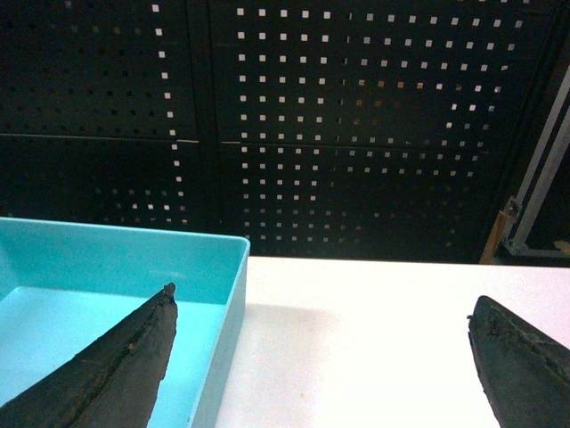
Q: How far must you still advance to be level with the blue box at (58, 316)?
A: 0.228 m
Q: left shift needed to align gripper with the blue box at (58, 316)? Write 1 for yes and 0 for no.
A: 1
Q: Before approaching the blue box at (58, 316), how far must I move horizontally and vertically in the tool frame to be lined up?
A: left 0.292 m, down 0.240 m
